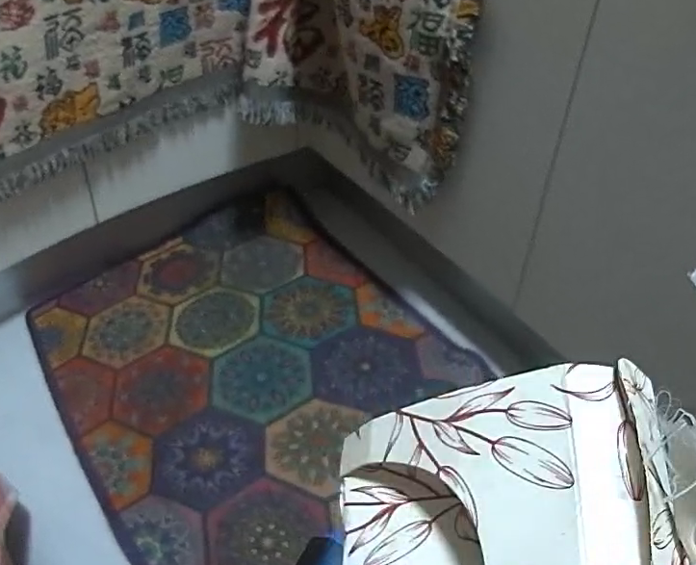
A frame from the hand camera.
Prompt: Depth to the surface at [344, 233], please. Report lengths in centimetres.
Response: Approximately 91.1 centimetres

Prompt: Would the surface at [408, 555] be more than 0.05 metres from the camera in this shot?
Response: Yep

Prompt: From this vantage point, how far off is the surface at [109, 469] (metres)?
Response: Approximately 0.591 metres

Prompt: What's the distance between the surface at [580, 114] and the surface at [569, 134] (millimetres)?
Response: Approximately 23 millimetres

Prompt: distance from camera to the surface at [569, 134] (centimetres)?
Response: Approximately 49.1 centimetres

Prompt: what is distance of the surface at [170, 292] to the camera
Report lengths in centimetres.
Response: Approximately 81.0 centimetres

